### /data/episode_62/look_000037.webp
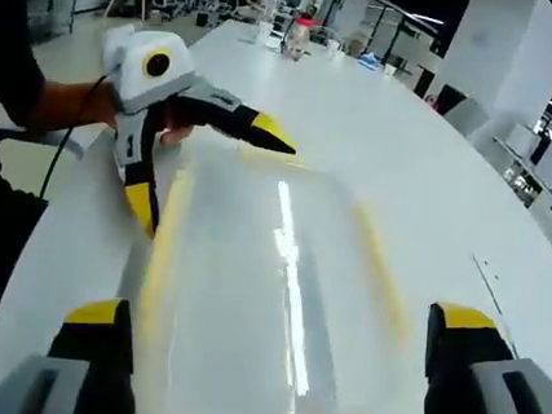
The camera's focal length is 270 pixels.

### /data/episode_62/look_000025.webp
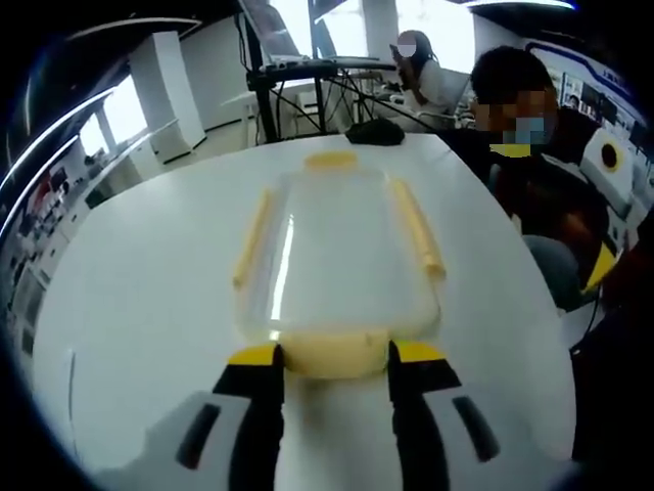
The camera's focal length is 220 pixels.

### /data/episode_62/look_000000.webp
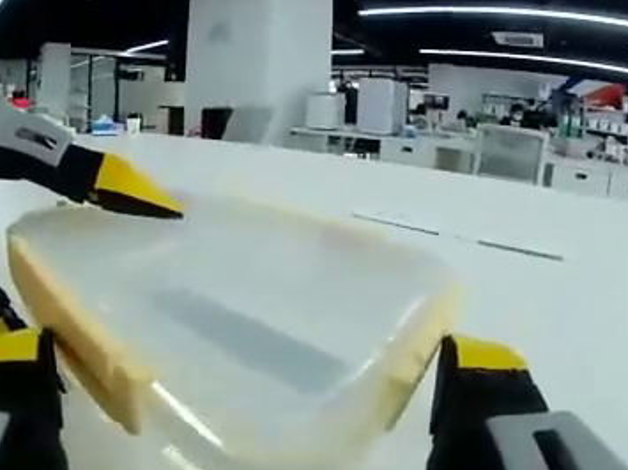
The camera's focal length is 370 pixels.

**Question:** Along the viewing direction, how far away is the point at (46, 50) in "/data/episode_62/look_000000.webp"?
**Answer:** 155.9 inches.

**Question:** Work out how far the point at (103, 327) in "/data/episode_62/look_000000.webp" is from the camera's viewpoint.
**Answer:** 3.4 inches.

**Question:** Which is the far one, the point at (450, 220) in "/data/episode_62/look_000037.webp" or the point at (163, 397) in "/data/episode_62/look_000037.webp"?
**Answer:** The point at (450, 220) in "/data/episode_62/look_000037.webp".

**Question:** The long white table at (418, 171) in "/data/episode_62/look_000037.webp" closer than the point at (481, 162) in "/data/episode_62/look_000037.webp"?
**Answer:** Yes.

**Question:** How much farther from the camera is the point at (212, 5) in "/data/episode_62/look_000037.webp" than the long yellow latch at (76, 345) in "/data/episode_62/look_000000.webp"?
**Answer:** 171.2 inches.

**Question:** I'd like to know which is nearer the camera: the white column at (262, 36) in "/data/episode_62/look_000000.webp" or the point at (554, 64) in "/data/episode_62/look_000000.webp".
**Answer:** The white column at (262, 36) in "/data/episode_62/look_000000.webp".

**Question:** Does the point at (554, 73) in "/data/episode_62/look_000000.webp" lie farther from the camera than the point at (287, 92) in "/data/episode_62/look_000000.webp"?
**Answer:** Yes.

